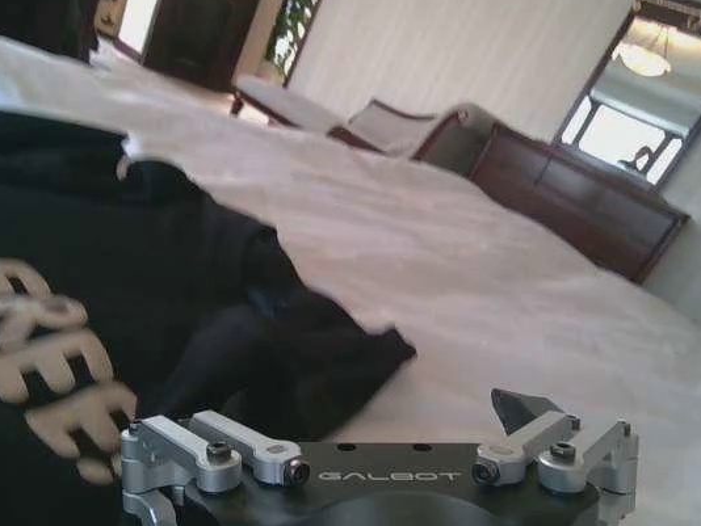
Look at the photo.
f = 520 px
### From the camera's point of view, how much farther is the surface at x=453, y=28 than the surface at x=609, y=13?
~0.56 metres

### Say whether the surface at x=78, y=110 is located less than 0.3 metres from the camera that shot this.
No

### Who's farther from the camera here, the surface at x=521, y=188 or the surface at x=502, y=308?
The surface at x=521, y=188

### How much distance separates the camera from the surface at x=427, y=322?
~0.49 metres

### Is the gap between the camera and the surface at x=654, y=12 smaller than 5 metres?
Yes

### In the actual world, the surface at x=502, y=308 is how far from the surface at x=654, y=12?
~3.15 metres

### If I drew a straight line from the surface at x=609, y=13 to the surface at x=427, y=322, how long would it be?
~3.39 metres

